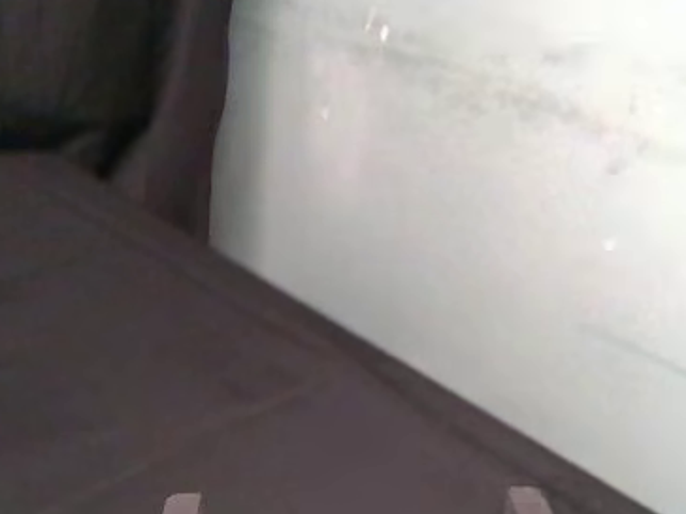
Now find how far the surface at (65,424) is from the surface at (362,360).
It's about 21.4 centimetres.

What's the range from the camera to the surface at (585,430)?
It's about 76.1 centimetres away.

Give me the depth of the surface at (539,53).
71.3 centimetres from the camera.

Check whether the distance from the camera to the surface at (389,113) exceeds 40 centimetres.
yes

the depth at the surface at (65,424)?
Maybe 44.8 centimetres.

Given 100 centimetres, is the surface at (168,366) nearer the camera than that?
yes

